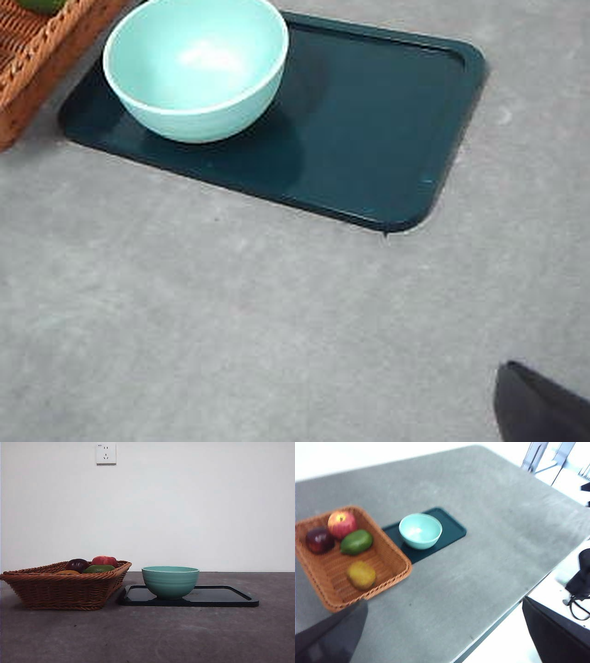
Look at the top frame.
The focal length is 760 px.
For the teal bowl at (197,60) versus the table at (169,361), closer to the camera is the table.
For pixel (256,277) versus pixel (538,19), closer to the camera is pixel (256,277).
Looking through the camera, pixel (405,249) is about 44.9 centimetres away.
